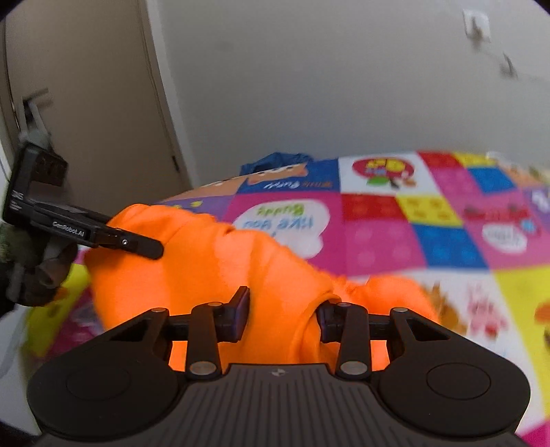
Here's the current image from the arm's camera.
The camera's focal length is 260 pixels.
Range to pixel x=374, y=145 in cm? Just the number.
81

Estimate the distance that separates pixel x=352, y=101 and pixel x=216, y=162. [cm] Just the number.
78

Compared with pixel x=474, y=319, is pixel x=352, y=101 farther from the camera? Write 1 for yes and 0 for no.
1

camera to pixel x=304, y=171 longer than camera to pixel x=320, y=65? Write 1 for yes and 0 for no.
0

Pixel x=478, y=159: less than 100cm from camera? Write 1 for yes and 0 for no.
1

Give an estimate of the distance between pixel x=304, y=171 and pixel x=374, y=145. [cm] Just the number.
48

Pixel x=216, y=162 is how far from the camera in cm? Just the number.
127

